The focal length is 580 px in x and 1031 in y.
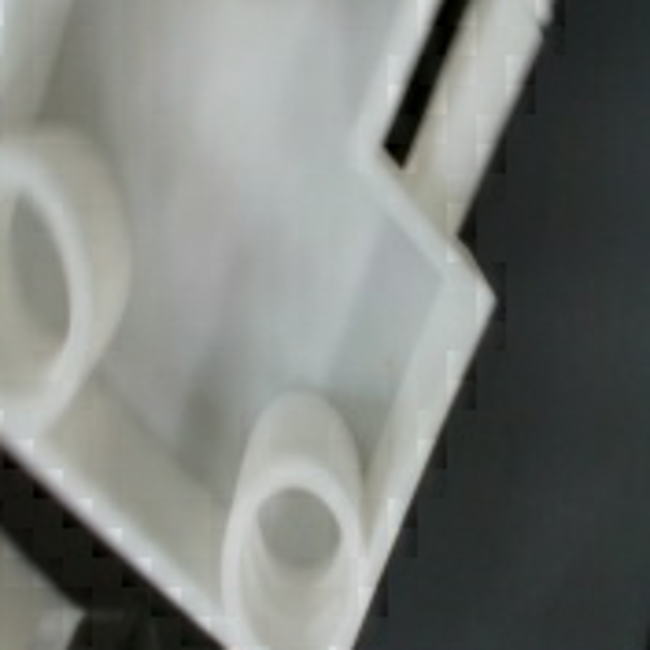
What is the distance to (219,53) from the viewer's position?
14.1 centimetres

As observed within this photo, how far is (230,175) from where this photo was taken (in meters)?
0.15

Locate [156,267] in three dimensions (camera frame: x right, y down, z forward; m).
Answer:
(-0.042, -0.008, 0.150)

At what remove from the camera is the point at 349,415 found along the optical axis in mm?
154

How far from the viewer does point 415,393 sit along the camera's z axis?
143 mm

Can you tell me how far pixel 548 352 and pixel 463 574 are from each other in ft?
0.14

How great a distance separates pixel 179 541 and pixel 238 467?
2.4 centimetres

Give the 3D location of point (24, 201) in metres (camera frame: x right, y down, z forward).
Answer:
(-0.072, -0.017, 0.146)

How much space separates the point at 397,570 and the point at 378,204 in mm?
59

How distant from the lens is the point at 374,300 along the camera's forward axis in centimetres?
15.0

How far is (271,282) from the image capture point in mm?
150

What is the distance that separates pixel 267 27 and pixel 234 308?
40 mm

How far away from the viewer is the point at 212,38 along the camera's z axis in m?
0.14

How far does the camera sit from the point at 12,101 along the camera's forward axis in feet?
0.43

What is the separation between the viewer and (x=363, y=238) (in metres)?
0.15

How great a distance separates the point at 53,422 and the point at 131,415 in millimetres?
26

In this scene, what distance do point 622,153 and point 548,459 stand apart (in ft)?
0.16

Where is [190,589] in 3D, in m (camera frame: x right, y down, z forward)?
(-0.030, 0.033, 0.132)
